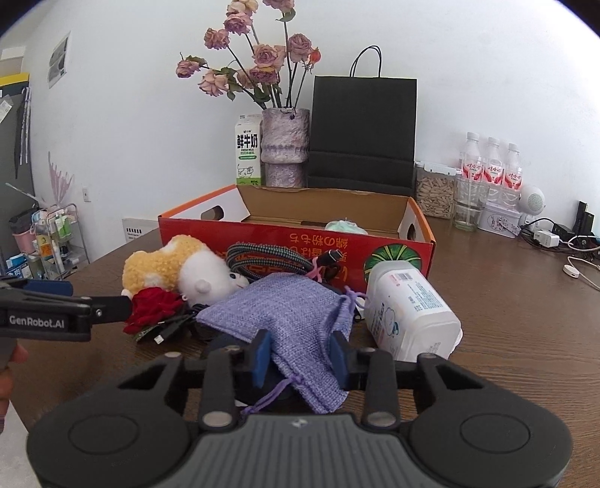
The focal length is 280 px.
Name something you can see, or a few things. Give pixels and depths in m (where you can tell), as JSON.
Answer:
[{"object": "purple pouch", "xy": [285, 319], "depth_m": 0.177}, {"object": "red cardboard box", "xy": [296, 246]}, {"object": "white plastic jar", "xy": [411, 312], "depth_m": 0.172}]

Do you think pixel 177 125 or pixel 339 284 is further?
pixel 177 125

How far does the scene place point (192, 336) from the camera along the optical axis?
23.7cm

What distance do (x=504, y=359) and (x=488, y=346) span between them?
2.3 cm

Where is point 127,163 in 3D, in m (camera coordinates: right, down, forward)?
(-0.792, -0.492, 1.024)

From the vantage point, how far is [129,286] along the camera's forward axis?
0.25 m

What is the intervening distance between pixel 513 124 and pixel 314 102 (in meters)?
0.55

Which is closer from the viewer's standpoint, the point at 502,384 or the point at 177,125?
the point at 502,384

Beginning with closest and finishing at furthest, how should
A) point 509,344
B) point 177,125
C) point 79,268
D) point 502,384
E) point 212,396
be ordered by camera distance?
1. point 212,396
2. point 502,384
3. point 509,344
4. point 177,125
5. point 79,268

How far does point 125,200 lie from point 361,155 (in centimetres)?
110.9

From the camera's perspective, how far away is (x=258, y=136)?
0.70 meters

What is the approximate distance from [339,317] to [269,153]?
607 millimetres

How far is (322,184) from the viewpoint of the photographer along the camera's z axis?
0.67 meters

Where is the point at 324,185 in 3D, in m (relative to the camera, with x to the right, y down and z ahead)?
(0.058, -0.214, 0.673)

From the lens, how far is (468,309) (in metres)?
0.28

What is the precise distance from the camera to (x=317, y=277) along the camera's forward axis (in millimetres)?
272

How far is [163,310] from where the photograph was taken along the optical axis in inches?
8.79

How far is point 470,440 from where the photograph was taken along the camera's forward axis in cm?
4.3
